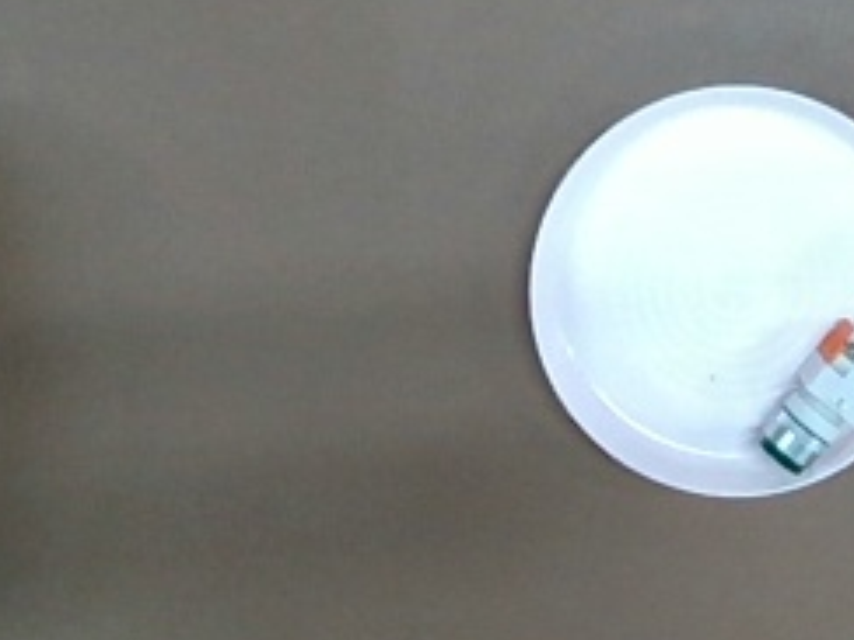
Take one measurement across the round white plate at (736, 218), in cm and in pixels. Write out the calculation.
True size: about 18.3 cm
Edge pixels: (736, 89), (736, 494)
Size in the image = 494 - 89 = 405 px
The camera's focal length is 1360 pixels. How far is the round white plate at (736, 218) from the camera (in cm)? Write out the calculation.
Depth = focal length * true size / size in the image = 1360 * 18.3 / 405 = 61.5 cm
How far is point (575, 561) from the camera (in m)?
0.63
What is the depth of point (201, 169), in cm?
62.1
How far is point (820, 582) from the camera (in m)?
0.62
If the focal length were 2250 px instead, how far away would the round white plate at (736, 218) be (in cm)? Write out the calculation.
Depth = focal length * true size / size in the image = 2250 * 18.3 / 405 = 101.7 cm
